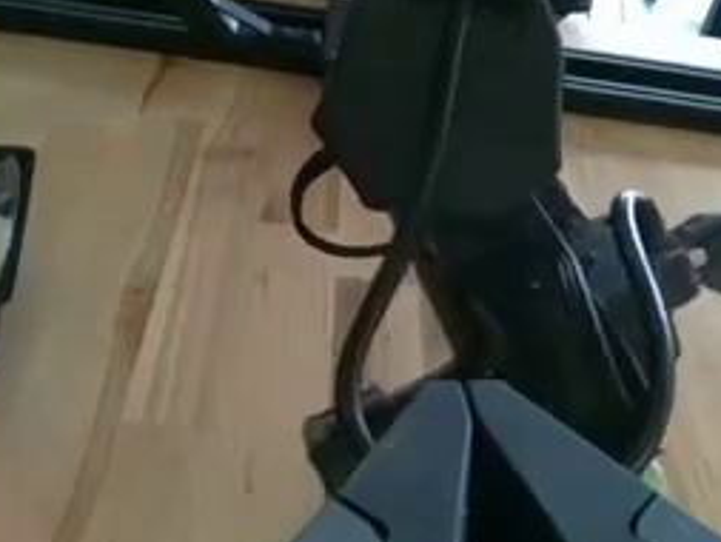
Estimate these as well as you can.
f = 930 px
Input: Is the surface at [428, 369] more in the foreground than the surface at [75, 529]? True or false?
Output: false
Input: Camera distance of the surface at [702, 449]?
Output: approximately 425 millimeters
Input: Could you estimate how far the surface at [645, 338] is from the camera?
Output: approximately 262 millimeters
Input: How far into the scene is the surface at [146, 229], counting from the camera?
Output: approximately 488 millimeters
